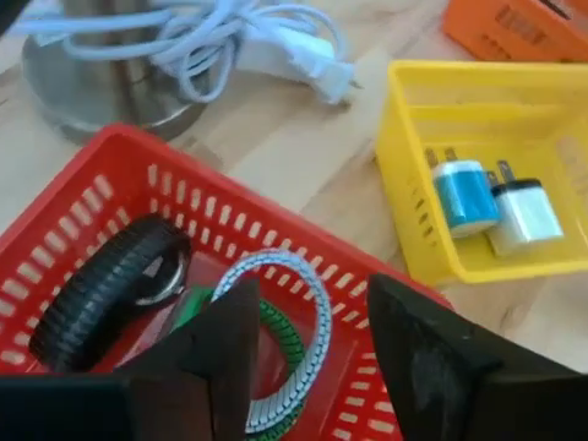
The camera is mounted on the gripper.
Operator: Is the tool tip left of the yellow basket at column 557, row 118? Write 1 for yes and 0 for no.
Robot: 1
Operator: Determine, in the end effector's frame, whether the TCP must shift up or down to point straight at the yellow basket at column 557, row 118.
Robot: up
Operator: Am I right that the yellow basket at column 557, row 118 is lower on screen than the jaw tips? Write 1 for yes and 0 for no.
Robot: 0
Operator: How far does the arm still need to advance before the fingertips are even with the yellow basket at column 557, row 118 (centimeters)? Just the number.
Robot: 16
